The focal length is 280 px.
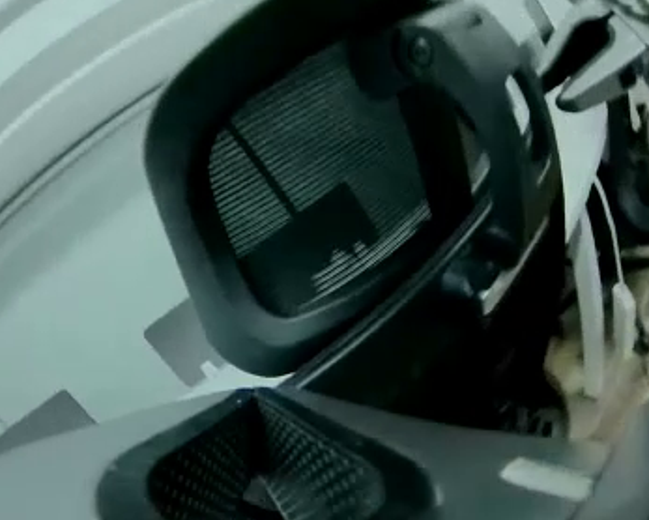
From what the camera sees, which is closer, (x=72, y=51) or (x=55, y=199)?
(x=72, y=51)

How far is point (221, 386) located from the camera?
0.727 m

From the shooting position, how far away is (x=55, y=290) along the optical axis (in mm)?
783

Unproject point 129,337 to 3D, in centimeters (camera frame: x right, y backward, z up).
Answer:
(-75.2, -91.8, -32.2)

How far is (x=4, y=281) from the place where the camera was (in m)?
0.680

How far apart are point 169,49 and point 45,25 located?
475 millimetres

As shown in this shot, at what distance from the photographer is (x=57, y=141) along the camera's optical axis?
2.333 feet

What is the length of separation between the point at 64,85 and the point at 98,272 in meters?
0.743

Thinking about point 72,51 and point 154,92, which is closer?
point 72,51

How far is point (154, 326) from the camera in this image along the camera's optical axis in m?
0.712

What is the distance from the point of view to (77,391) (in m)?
0.823

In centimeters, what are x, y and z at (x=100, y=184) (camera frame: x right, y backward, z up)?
(-85.7, -84.8, 30.7)

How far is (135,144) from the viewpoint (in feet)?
2.948

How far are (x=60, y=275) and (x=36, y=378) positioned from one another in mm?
499

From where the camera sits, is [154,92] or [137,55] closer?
[137,55]

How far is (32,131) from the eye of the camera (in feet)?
1.971

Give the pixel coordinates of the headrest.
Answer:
(328, 201)

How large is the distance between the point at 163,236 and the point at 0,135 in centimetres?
77.1
